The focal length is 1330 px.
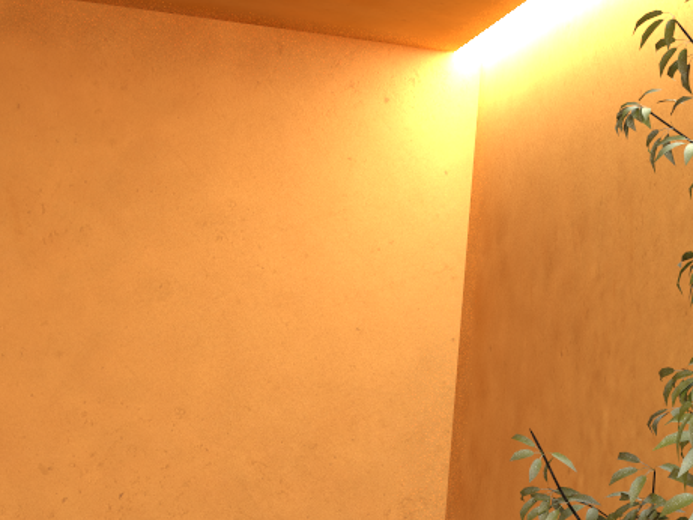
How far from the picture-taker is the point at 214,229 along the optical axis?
18.5ft

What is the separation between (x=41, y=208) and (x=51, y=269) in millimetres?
252

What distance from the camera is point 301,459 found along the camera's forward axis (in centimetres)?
568

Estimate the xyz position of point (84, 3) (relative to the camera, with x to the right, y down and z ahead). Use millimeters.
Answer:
(-1054, -1036, 5593)

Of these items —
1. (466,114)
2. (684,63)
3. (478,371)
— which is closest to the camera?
(684,63)

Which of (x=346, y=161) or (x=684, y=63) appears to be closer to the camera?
(x=684, y=63)

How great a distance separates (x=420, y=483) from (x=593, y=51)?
217 cm

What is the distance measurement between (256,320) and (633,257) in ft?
6.96

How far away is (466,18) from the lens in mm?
5236

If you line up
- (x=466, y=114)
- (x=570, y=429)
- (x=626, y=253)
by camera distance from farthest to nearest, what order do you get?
1. (x=466, y=114)
2. (x=570, y=429)
3. (x=626, y=253)

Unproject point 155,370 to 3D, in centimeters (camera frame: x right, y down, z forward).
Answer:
(-79, 46, 559)

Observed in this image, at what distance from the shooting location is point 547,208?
480 cm

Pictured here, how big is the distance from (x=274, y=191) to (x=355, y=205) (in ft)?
1.15

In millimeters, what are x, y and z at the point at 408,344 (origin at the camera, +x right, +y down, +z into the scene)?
(269, 370, 5787)

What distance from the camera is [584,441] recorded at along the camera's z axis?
4228 millimetres

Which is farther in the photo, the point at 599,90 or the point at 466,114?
the point at 466,114

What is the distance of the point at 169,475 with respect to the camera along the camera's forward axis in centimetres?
558

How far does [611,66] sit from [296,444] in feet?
7.34

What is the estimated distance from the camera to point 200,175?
5648 mm

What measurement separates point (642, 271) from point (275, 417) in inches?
87.4

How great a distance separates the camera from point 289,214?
5.71 meters

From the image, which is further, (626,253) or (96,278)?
(96,278)

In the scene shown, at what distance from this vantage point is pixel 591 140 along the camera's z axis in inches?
174
